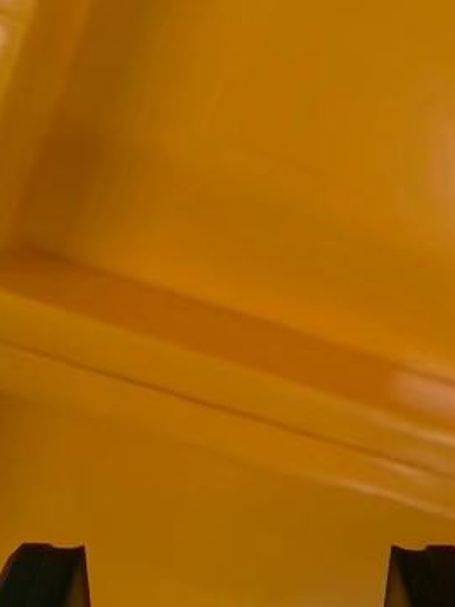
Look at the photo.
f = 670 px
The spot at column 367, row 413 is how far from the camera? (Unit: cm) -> 22.4 centimeters.
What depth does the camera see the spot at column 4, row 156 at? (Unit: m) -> 0.220 meters.
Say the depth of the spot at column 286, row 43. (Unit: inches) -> 10.1 inches.
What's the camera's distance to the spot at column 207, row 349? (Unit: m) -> 0.221 meters.
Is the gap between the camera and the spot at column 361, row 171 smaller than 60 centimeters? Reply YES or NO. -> YES.
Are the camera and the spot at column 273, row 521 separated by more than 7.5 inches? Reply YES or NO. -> YES.
